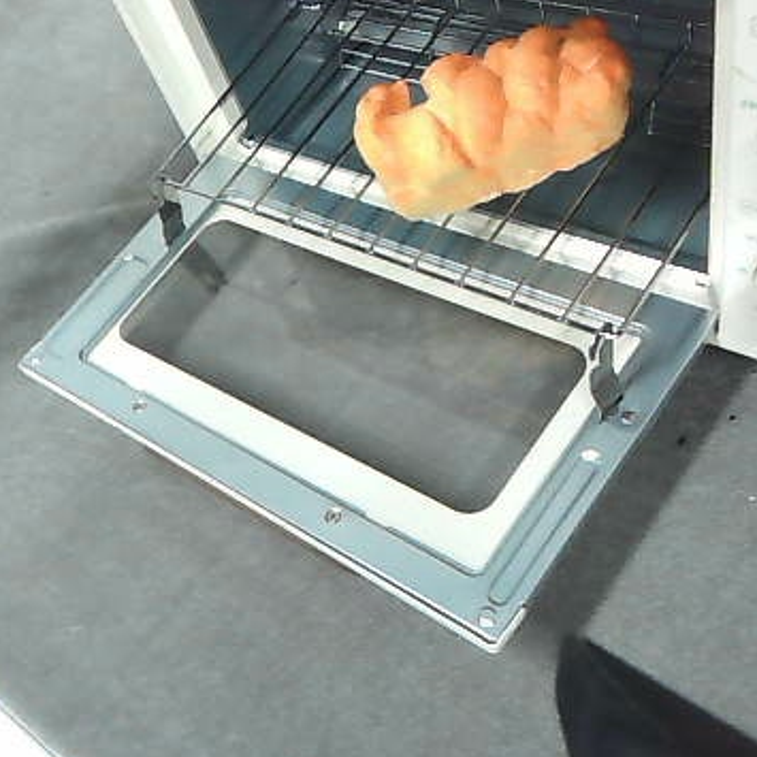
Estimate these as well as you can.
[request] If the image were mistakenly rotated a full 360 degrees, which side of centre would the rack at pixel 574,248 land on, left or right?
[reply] right
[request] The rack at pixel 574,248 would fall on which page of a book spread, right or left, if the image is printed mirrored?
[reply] left
